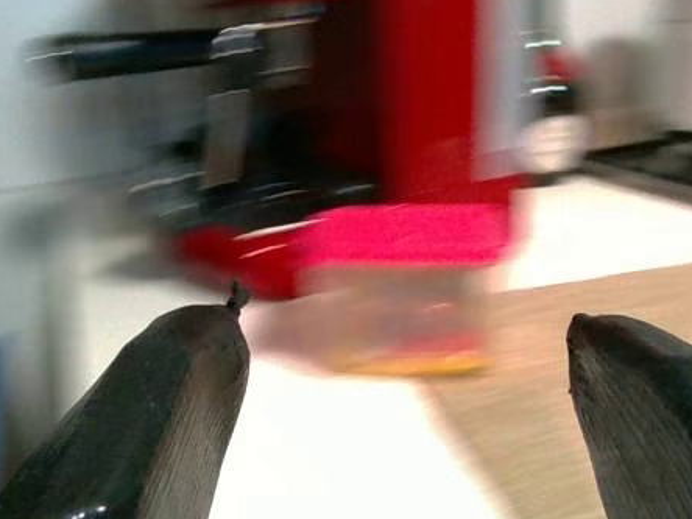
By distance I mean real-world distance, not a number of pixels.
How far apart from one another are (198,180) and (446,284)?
0.634ft

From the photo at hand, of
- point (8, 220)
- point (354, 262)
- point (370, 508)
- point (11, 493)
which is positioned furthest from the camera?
point (8, 220)

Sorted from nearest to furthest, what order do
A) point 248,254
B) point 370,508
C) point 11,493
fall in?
point 11,493, point 370,508, point 248,254

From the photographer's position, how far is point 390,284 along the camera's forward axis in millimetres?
280

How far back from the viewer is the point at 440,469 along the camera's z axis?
236 millimetres

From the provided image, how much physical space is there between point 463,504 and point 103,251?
0.379 m

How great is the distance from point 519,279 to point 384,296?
14.8 centimetres

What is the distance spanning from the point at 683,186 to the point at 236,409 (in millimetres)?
550

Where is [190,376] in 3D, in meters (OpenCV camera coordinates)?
(-0.018, 0.014, 0.074)

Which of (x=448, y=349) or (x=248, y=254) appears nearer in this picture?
(x=448, y=349)

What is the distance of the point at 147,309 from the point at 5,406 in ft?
0.547

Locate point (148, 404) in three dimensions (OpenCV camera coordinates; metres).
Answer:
(-0.021, 0.015, 0.067)

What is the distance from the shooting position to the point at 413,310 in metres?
0.286

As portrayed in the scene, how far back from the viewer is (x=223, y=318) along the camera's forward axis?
93mm

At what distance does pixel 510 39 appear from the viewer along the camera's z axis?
1.353 ft

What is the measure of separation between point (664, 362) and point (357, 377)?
0.233 m

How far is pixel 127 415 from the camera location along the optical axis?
0.066 m

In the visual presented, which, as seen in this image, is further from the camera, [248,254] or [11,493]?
[248,254]

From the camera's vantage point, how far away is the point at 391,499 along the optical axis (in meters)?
0.223

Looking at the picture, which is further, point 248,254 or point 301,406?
point 248,254

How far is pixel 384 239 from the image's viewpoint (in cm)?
29.1

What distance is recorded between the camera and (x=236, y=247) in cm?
39.4

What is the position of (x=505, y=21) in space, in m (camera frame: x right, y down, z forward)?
(0.102, -0.152, 0.406)
